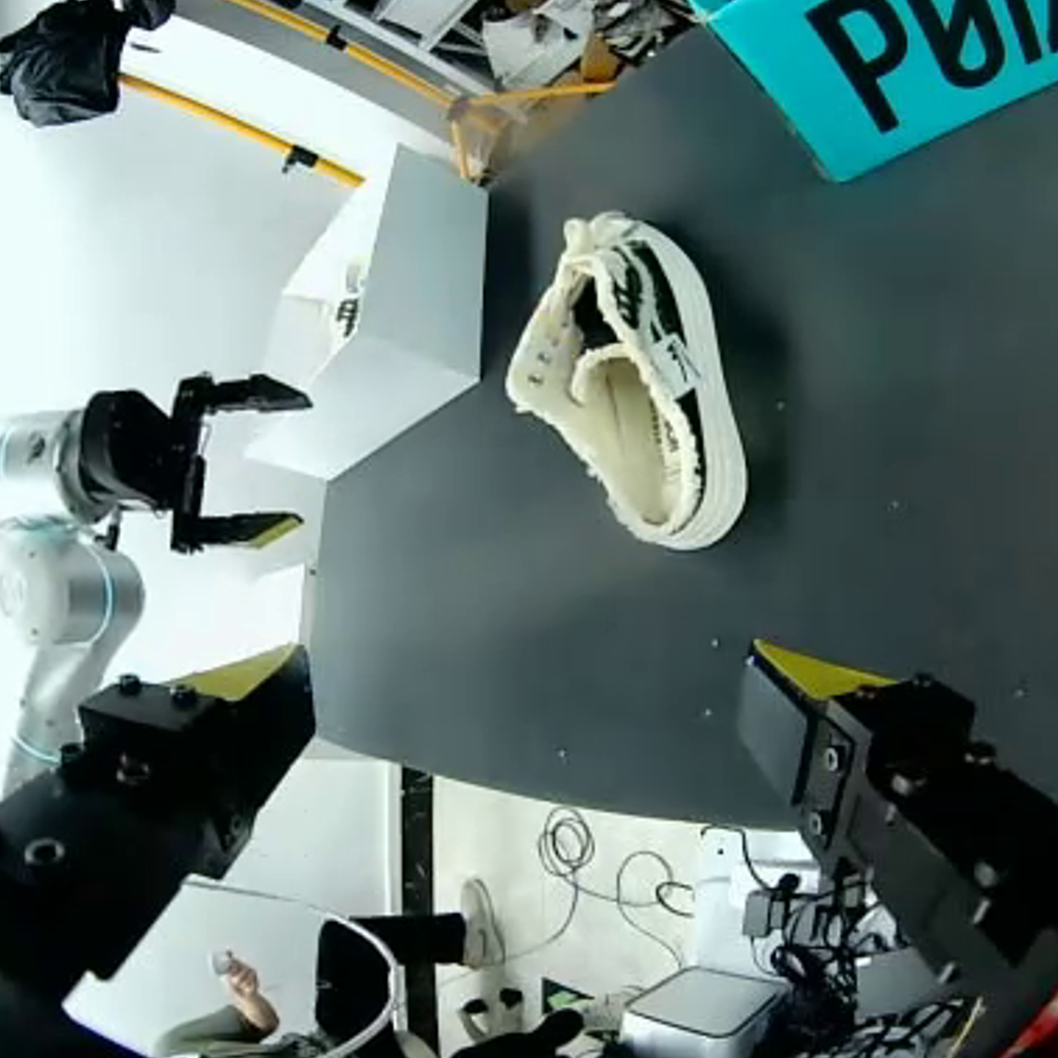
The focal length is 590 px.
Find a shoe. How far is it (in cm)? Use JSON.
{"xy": [618, 355], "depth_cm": 33.7}
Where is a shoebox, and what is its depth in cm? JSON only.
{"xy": [381, 308], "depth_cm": 53.4}
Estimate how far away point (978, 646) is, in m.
0.203
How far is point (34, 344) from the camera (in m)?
1.206
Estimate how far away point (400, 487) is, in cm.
66.2
